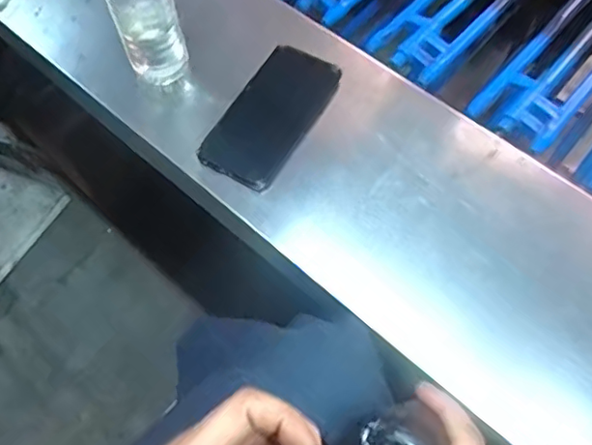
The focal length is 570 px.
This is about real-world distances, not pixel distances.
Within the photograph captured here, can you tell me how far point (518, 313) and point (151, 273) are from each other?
106.1cm

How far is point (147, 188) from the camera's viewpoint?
1452 mm

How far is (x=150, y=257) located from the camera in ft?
4.631

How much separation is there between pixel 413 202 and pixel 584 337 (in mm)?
184

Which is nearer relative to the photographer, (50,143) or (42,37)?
(42,37)

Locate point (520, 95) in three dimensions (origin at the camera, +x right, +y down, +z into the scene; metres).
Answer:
(0.255, -0.144, 0.657)

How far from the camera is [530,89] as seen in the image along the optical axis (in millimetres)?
659

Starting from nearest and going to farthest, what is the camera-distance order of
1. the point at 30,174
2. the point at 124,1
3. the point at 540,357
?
the point at 540,357 < the point at 124,1 < the point at 30,174

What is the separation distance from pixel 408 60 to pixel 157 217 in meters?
0.909

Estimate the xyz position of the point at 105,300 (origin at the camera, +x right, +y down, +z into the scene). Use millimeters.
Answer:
(-458, 187, 1375)

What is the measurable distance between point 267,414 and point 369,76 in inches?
16.89

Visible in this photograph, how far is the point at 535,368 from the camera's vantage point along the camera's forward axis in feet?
1.517

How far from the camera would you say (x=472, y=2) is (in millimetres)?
739

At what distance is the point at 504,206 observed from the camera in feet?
1.815

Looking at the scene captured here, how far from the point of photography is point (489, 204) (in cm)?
55.3

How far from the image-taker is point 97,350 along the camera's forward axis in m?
1.296

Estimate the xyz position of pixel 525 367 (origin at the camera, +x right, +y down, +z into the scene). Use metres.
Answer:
(0.183, 0.115, 0.461)

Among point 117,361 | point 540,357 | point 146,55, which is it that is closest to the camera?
point 540,357

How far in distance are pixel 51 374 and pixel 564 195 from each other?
116.8cm

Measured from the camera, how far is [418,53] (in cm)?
67.8

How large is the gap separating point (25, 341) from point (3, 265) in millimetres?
225

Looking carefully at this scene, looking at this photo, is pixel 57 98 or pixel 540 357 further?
pixel 57 98

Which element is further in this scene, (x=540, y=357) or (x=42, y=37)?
(x=42, y=37)
